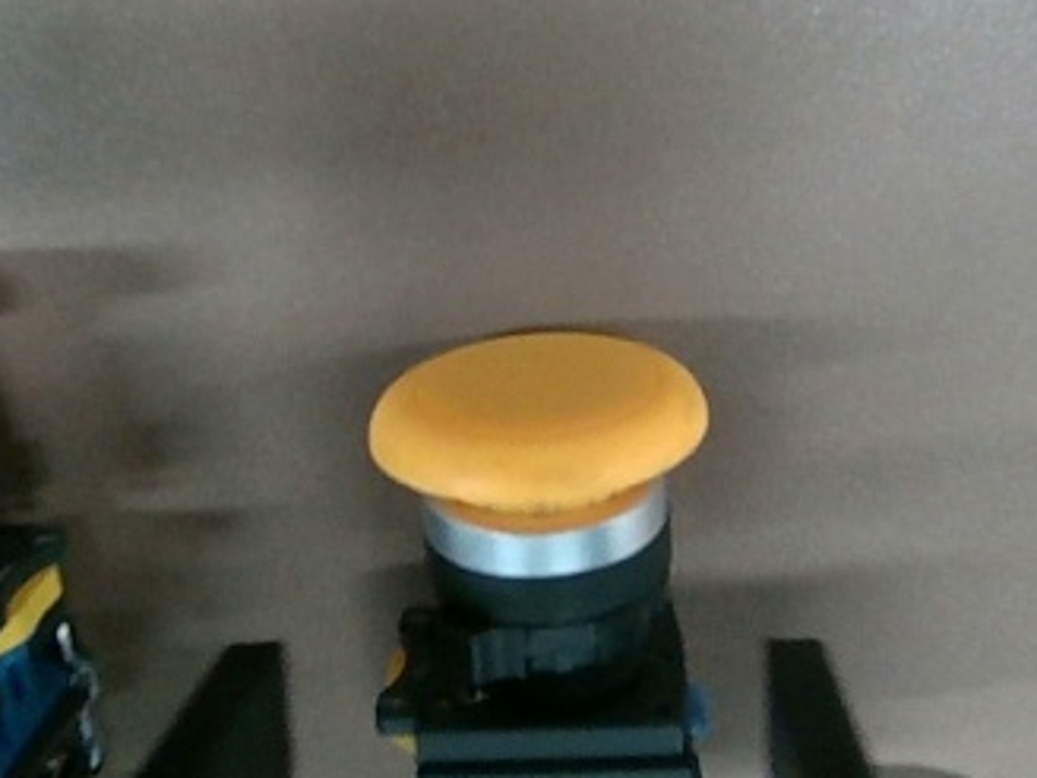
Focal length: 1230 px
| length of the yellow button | 3.9 cm |
